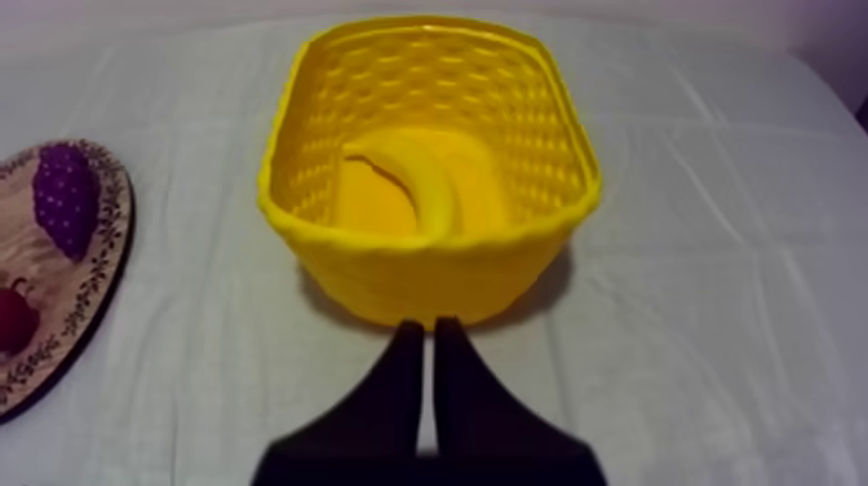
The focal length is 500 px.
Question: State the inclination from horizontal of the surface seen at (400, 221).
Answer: approximately 4°

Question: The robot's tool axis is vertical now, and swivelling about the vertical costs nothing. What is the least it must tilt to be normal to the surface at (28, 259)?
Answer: approximately 2°

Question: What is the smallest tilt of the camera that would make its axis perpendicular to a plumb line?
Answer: approximately 53°

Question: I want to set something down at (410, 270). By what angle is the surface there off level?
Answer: approximately 84°

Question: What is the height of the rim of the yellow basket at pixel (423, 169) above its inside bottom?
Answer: approximately 10.3cm

